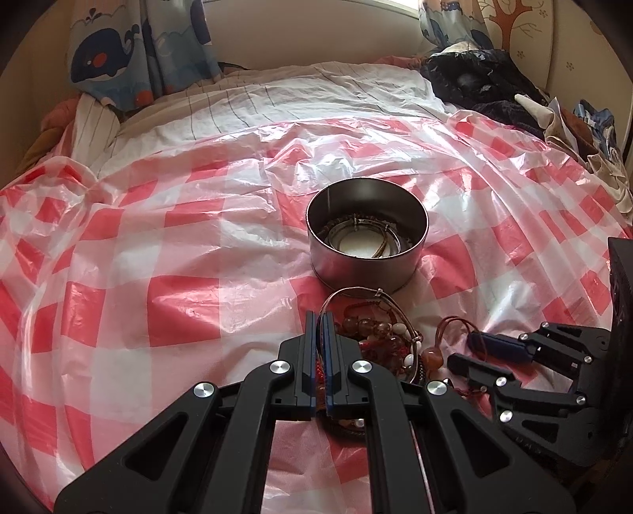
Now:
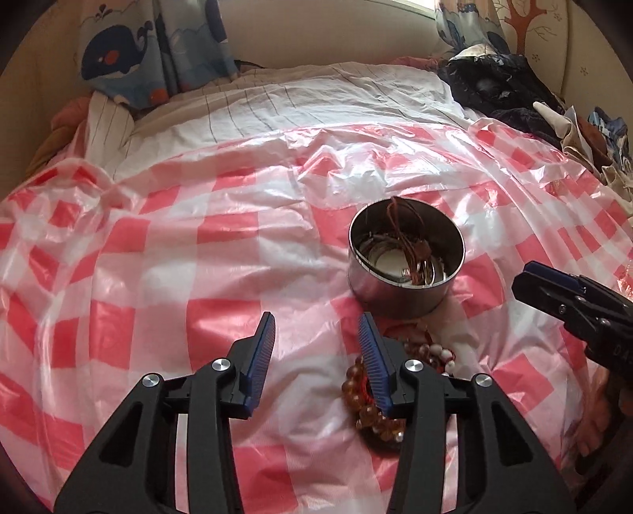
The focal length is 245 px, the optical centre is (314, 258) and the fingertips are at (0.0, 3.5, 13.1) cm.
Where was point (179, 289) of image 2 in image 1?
[144, 269]
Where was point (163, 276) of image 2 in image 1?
[131, 258]
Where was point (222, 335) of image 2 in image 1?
[180, 309]
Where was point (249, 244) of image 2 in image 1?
[211, 226]
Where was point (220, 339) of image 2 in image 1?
[177, 313]
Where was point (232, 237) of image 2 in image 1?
[196, 220]
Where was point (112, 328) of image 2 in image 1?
[84, 308]
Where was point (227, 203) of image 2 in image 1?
[197, 192]
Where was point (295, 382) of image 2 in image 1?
[246, 357]
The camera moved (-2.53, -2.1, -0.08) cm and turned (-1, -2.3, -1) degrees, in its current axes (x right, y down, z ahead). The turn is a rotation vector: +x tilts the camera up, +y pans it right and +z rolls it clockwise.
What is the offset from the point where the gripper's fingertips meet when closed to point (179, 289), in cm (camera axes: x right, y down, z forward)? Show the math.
Same point in image 1: (144, 269)
Lens distortion: too large to triangulate
Estimated depth ≈ 17.2 cm
Right of the camera ≈ -10.7 cm
Down from the camera ≈ 2.4 cm
Offset = (right, down, depth) − fingertips = (-10.7, 2.4, 17.2) − (0.0, 3.5, 13.1) = (-10.7, -1.1, 4.1) cm
Would closing now pinch that exact spot? no
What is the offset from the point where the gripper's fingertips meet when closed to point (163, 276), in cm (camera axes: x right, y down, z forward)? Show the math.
Same point in image 1: (131, 258)
Lens distortion: too large to triangulate
Estimated depth ≈ 17.8 cm
Right of the camera ≈ -12.8 cm
Down from the camera ≈ 1.5 cm
Offset = (right, down, depth) − fingertips = (-12.8, 1.5, 17.8) − (0.0, 3.5, 13.1) = (-12.8, -2.0, 4.7) cm
Would closing now pinch that exact spot? no
